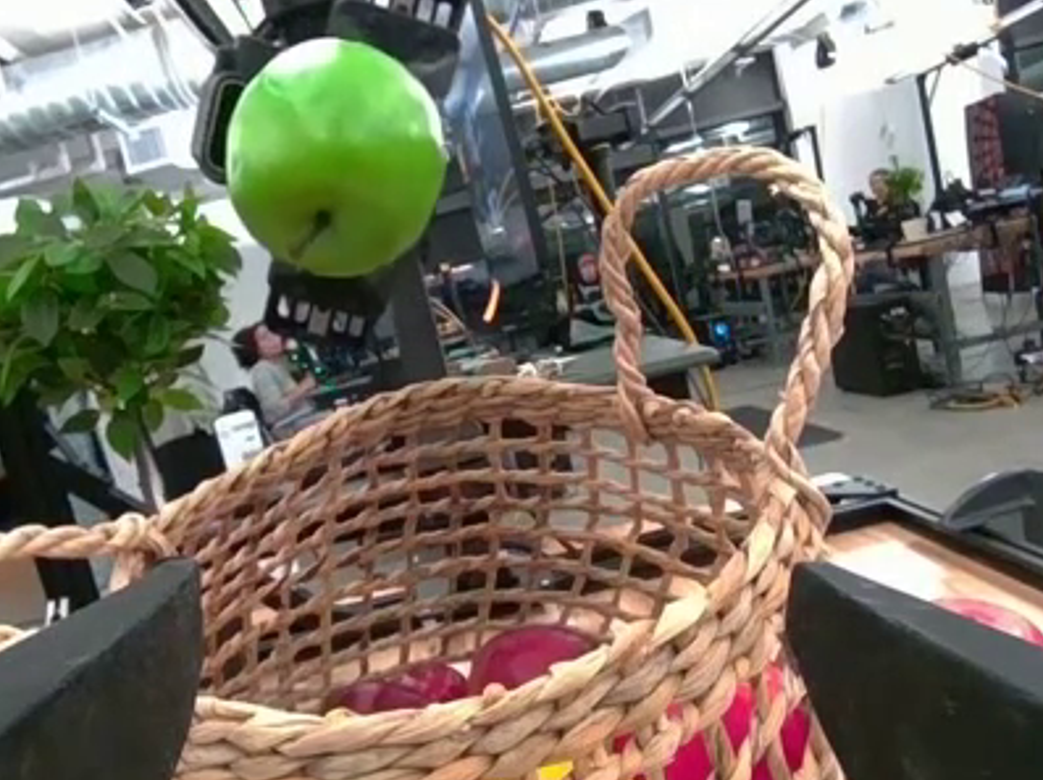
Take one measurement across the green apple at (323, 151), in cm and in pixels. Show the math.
Actual size ≈ 8.5 cm
Edges: (233, 113), (434, 199)
Apparent size = √((434 − 233)² + (199 − 113)²) = 219 px
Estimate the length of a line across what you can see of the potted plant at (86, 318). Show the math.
Actual size ≈ 17.7 cm
Edges: (37, 401), (159, 196)
Apparent size = √((159 − 37)² + (401 − 196)²) = 239 px
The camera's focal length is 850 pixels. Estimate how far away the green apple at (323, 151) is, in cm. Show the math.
Depth = focal length × actual size ÷ apparent size = 850 × 8.5 ÷ 219 = 33.0 cm
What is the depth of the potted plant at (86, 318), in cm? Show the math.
Depth = focal length × actual size ÷ apparent size = 850 × 17.7 ÷ 239 = 62.9 cm
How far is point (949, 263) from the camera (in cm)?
416.9
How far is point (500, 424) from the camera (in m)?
0.46
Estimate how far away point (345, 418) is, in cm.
43.0
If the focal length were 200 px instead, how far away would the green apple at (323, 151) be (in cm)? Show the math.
Depth = focal length × actual size ÷ apparent size = 200 × 8.5 ÷ 219 = 7.8 cm
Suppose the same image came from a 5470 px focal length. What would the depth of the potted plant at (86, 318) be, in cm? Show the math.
Depth = focal length × actual size ÷ apparent size = 5470 × 17.7 ÷ 239 = 405.1 cm
